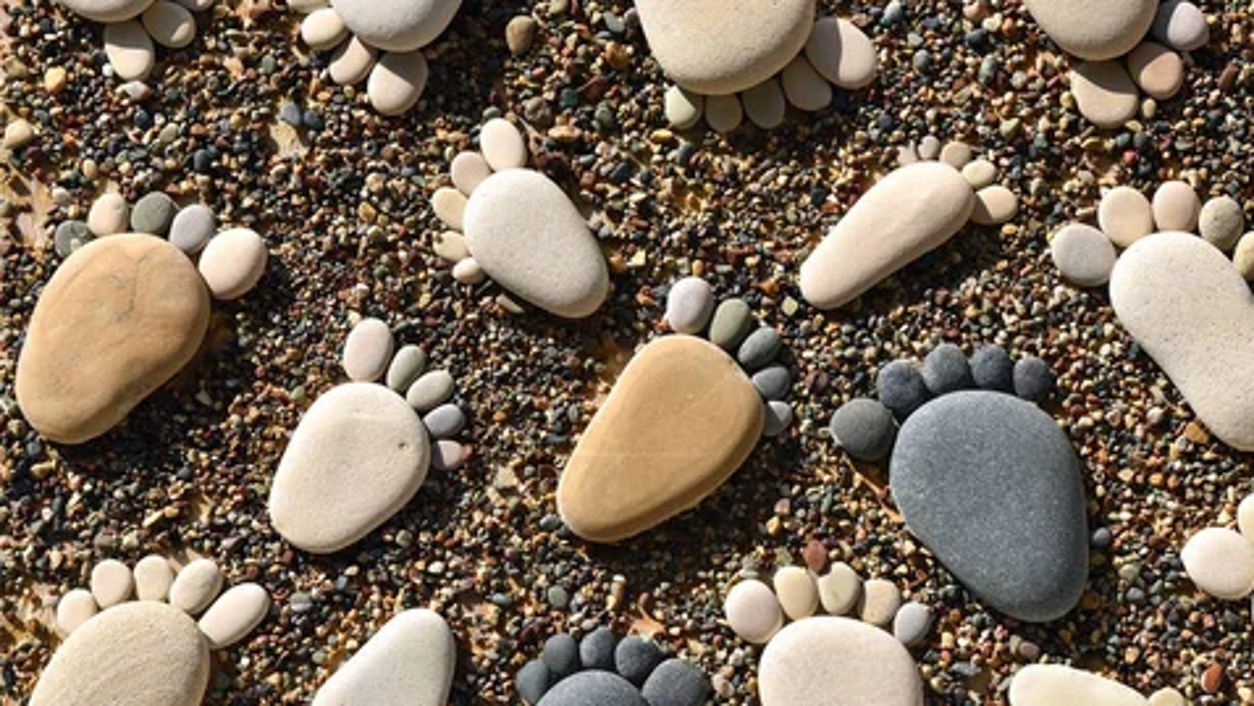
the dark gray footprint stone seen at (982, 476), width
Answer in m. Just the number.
0.052
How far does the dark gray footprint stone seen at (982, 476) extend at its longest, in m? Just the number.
0.086
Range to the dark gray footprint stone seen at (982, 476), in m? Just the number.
0.498
